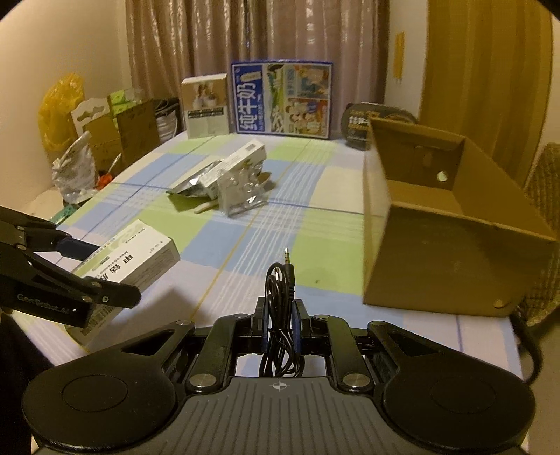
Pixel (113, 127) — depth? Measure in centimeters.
Approximately 101.6 centimeters.

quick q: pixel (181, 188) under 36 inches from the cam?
Yep

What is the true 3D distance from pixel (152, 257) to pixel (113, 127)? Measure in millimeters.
Somewhere around 1214 millimeters.

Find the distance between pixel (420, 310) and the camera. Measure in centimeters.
That's 25.7 centimeters.

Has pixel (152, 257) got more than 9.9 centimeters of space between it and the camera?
Yep

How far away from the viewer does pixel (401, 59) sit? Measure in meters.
Close to 0.782 meters.

